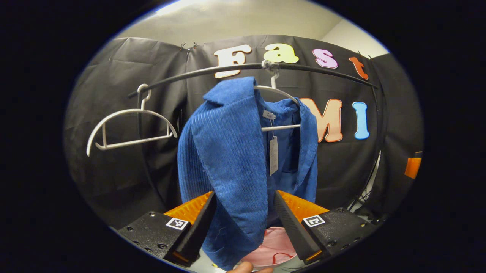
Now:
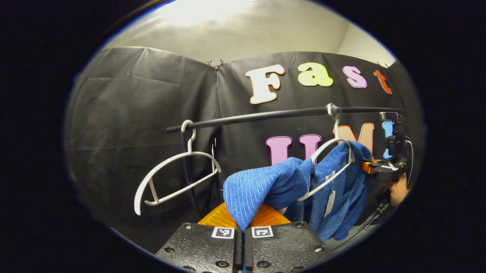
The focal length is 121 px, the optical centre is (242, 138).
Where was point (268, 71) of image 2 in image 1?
[235, 50]
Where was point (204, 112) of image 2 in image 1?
[171, 86]
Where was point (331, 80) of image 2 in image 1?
[296, 58]
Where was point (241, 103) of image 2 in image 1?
[206, 78]
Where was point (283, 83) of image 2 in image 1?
[248, 60]
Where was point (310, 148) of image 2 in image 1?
hidden
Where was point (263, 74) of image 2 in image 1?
[230, 53]
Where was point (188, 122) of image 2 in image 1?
[144, 85]
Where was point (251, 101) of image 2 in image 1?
[215, 76]
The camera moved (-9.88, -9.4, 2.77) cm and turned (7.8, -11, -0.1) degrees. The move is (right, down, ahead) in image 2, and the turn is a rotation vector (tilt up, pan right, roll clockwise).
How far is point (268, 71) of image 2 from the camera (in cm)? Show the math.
Match in image 1: (235, 50)
Lens distortion: too large to triangulate
Depth by eye ~ 75.3 cm
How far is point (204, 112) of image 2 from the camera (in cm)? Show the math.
Match in image 1: (171, 86)
Lens distortion: too large to triangulate
Depth by eye ~ 73.4 cm
